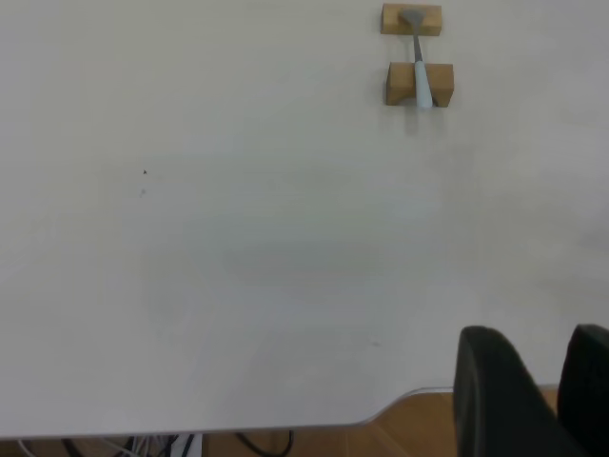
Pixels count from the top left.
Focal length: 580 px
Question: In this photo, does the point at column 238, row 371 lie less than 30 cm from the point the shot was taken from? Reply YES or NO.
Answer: NO

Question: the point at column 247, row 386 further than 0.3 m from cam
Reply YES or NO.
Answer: YES

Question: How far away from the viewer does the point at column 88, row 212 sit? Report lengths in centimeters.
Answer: 53.3 cm

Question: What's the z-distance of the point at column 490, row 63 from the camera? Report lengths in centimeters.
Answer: 60.8 cm

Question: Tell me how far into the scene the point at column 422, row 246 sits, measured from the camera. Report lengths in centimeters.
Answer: 51.8 cm

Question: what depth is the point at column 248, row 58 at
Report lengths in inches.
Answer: 24.1 in

